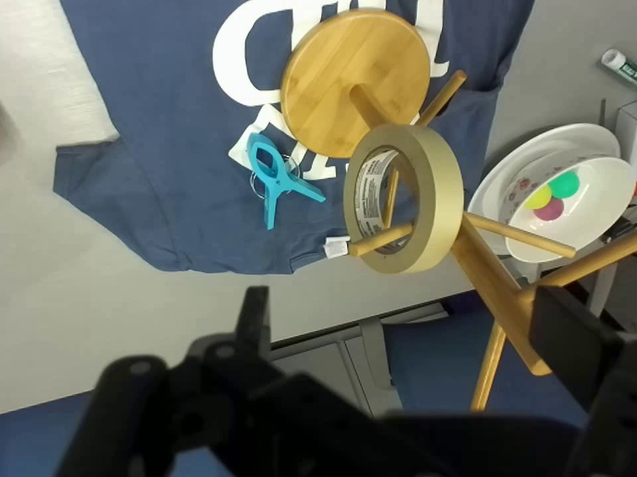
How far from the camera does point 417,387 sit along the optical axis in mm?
956

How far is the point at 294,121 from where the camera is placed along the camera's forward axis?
51.4cm

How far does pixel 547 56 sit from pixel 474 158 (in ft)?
0.45

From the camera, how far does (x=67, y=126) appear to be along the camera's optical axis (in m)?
0.47

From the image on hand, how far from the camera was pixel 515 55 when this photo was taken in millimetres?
553

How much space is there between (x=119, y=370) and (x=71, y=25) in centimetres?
40.3

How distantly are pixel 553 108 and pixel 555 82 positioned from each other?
3.8cm

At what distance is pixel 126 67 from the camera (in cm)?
44.2

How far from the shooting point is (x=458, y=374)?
37.53 inches

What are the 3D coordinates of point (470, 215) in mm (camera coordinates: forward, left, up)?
(354, -109, 17)

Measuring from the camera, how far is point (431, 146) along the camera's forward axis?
324 millimetres

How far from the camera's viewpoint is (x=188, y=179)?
1.786 ft

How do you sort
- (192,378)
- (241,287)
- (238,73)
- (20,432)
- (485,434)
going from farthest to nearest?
(20,432)
(241,287)
(238,73)
(192,378)
(485,434)

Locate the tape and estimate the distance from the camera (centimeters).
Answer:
[441,198], 31.6 centimeters

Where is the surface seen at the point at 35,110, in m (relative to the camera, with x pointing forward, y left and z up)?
(0.455, 0.269, 0.122)

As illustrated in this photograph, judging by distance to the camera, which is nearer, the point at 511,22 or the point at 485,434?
the point at 485,434

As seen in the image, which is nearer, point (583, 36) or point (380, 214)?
point (380, 214)

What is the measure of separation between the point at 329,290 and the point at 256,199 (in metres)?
0.23
